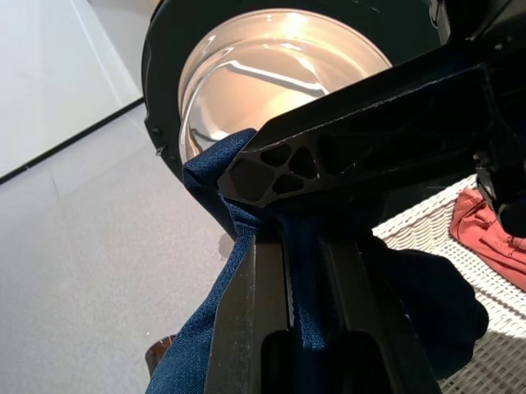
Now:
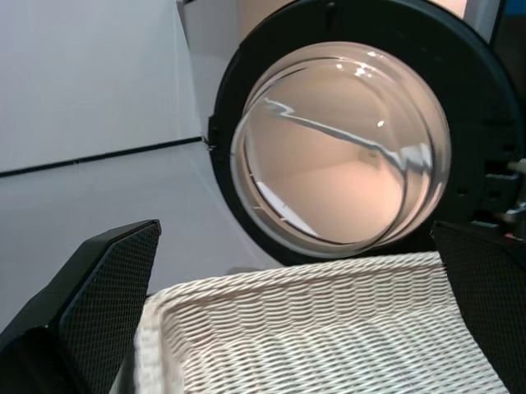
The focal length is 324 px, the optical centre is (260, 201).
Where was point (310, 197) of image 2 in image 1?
hidden
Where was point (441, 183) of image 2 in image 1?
hidden
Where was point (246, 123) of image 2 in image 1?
[187, 131]
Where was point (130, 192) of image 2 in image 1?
[95, 184]
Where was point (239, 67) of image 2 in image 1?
[156, 62]
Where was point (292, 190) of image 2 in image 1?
hidden
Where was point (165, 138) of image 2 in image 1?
[106, 111]
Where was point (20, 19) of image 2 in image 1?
out of view
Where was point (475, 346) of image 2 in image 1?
hidden
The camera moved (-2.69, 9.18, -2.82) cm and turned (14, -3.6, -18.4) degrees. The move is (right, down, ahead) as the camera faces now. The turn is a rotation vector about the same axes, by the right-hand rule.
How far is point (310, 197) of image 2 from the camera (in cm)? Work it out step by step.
Same point in image 1: hidden, so can't triangulate
Estimated depth ≈ 45.5 cm
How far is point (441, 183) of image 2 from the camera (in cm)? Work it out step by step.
Same point in image 1: hidden, so can't triangulate
Estimated depth ≈ 38.5 cm
